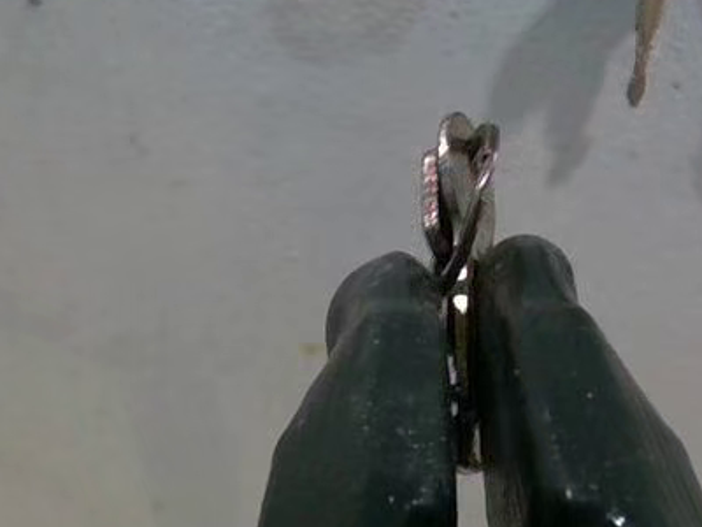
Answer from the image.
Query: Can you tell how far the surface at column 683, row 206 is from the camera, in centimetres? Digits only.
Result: 25.3
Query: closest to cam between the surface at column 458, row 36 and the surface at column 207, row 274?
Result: surface at column 458, row 36
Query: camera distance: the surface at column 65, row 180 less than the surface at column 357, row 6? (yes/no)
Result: no
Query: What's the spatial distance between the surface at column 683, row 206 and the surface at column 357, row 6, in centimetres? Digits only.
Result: 14.6
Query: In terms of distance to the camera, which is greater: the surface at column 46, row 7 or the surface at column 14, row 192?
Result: surface at column 14, row 192
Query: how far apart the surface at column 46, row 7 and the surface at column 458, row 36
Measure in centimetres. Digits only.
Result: 21.4
